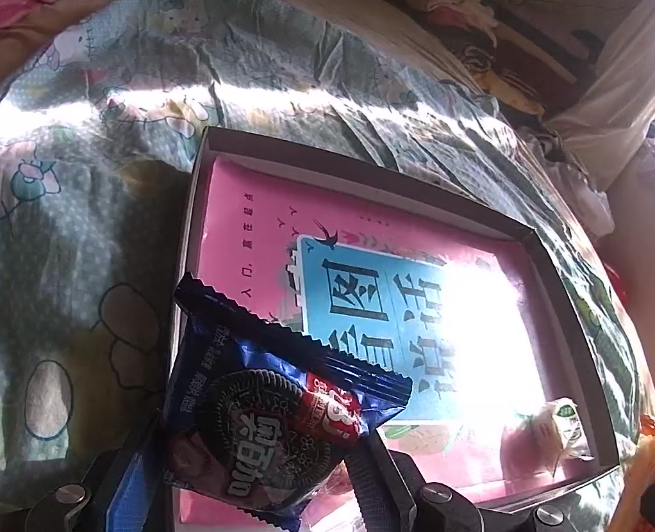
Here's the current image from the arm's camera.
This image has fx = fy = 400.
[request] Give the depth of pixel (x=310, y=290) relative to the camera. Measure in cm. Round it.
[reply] I'd say 21 centimeters.
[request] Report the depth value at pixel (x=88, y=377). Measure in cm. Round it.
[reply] 13 centimeters from the camera.
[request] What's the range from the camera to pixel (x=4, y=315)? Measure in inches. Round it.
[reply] The camera is 5 inches from pixel (x=4, y=315).
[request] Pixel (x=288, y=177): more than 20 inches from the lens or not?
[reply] no
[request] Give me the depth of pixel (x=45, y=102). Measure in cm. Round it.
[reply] Roughly 23 centimeters.
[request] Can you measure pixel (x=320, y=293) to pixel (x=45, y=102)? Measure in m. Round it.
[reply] approx 0.25 meters
